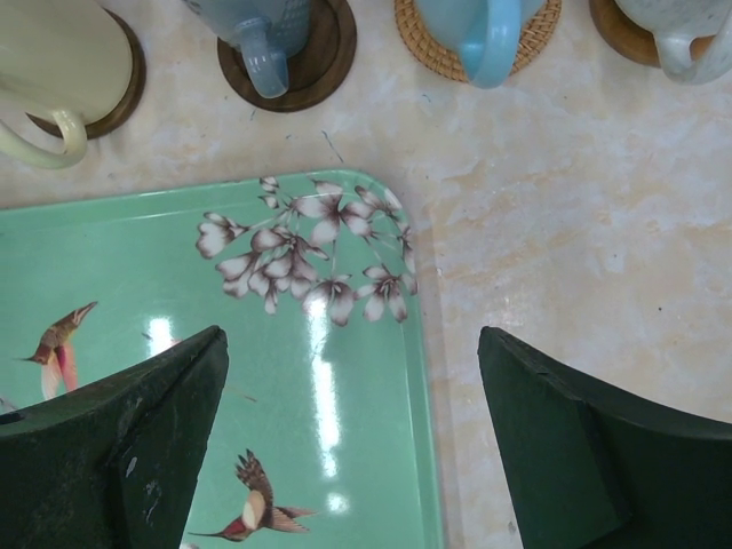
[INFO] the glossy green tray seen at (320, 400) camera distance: 27.8 cm
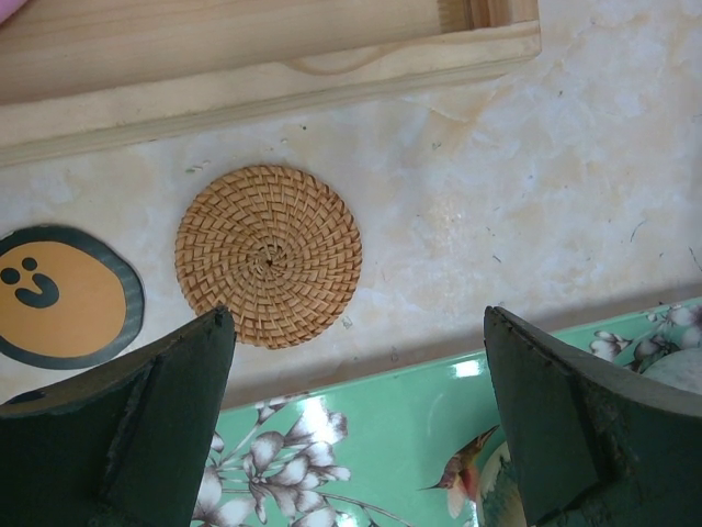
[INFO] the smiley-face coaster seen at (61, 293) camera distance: 23.8 cm
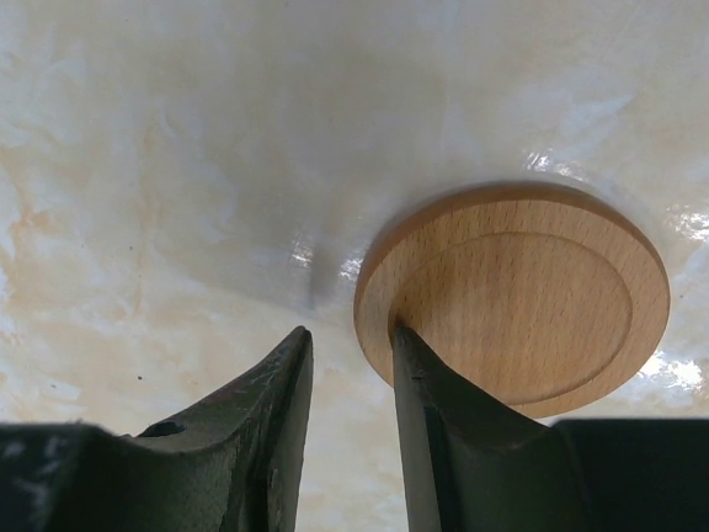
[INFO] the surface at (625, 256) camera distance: 12.0 cm
